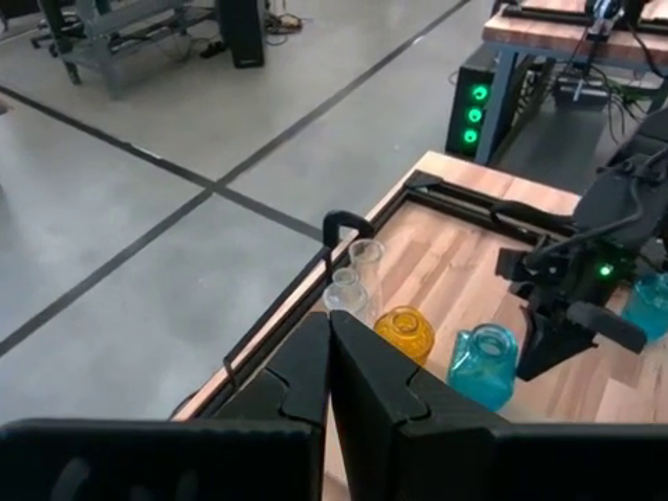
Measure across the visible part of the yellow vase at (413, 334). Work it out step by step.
True size ≈ 6.6 cm
Edges: (385, 314), (431, 347)
Apparent size = √((431 − 385)² + (347 − 314)²) = 57 px
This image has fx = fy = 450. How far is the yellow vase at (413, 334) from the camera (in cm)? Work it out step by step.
Distance = focal length × true size ÷ apparent size = 450 × 6.6 ÷ 57 = 52.1 cm
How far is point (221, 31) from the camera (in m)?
3.462
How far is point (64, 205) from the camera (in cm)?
244.4
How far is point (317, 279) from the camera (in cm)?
76.4
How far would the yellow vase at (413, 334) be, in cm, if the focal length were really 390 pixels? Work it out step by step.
Distance = focal length × true size ÷ apparent size = 390 × 6.6 ÷ 57 = 45.2 cm
